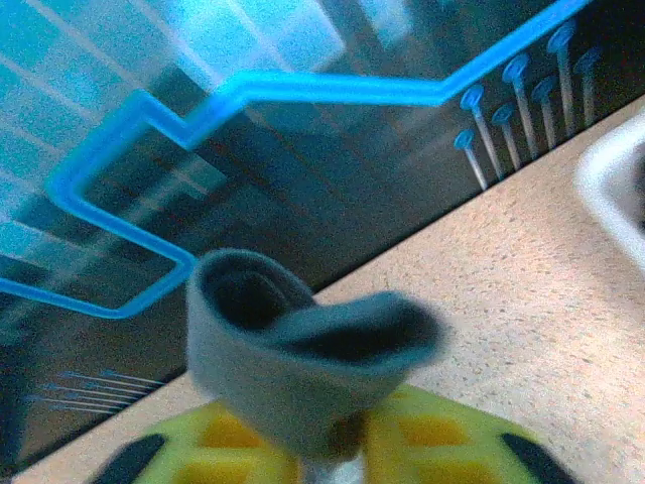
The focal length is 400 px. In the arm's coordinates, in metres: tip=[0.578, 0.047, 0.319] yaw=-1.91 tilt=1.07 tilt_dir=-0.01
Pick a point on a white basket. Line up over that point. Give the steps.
White basket: pixel (606, 178)
Spot straight below the gripper: (329, 392)
Offset right in the image ≈ 0.102 m
Offset up in the image ≈ 0.149 m
Image right, in the arm's axes = (cos(yaw), sin(yaw)) = (cos(-1.91), sin(-1.91)) = (-0.333, -0.943)
Image up, in the arm's axes = (-sin(yaw), cos(yaw)) = (0.943, -0.333)
Move = offset right × image right + offset up × image up = 0.102 × (-0.333, -0.943) + 0.149 × (0.943, -0.333) = (0.107, -0.146) m
Goal = tip + move = (0.578, 0.047) + (0.107, -0.146) = (0.685, -0.099) m
Distance to move = √(0.107² + (-0.146)²) = 0.181 m
Lined up before moving (within 0.02 m)? 0.181 ≥ 0.02, so no
